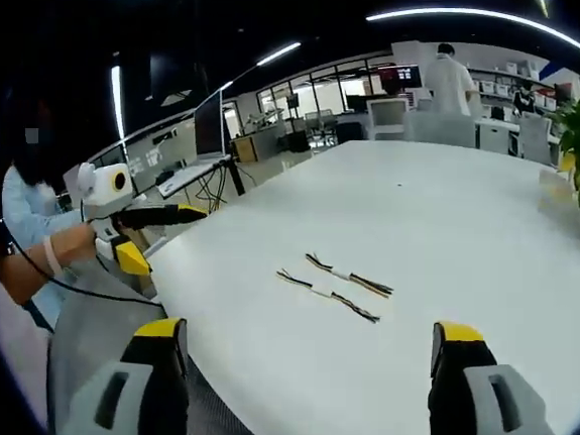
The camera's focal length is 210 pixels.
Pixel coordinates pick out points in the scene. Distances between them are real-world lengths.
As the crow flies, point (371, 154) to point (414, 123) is 0.56 metres.
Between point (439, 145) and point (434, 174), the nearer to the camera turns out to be point (434, 174).
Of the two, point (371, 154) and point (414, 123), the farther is point (414, 123).
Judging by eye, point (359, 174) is 0.66 metres from the camera.
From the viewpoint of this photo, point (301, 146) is 5.06 metres away.
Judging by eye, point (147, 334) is 0.07 metres from the camera.
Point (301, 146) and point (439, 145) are 4.50 metres apart.
